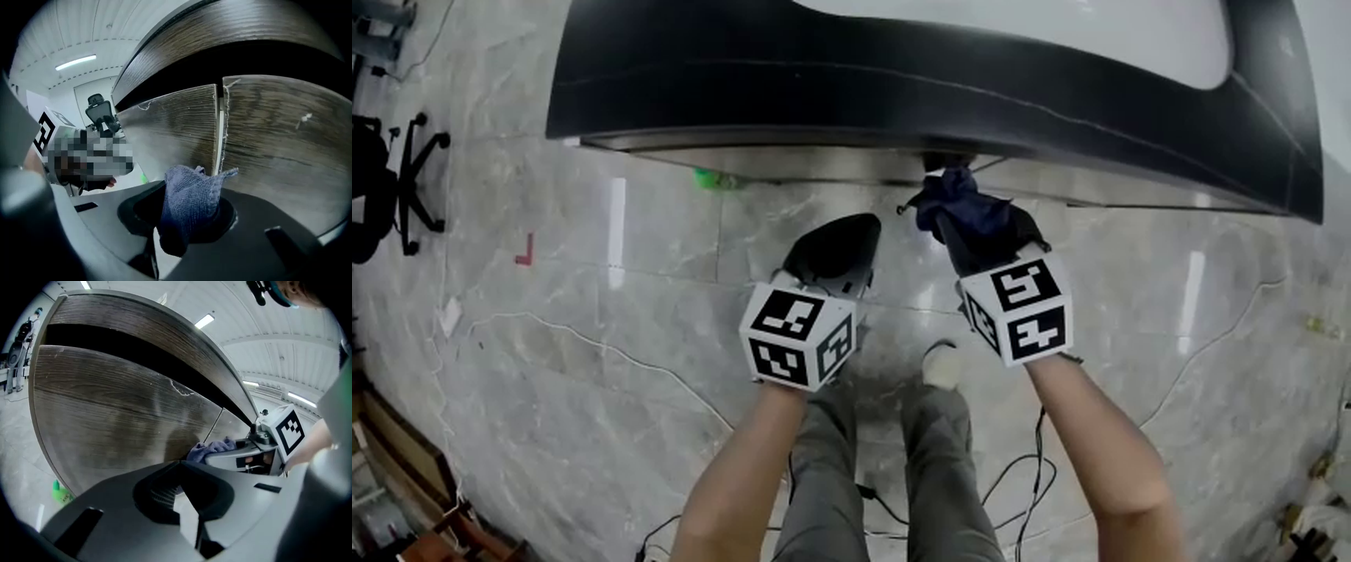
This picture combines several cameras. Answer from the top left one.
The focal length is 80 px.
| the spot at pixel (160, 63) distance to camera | 77 mm |
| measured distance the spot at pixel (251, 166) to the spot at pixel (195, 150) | 69 mm |
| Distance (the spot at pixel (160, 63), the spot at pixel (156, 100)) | 51 mm |
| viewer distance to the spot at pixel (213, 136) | 85 mm |
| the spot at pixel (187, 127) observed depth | 102 mm |
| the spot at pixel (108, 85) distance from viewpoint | 2807 mm |
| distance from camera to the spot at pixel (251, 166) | 69 mm |
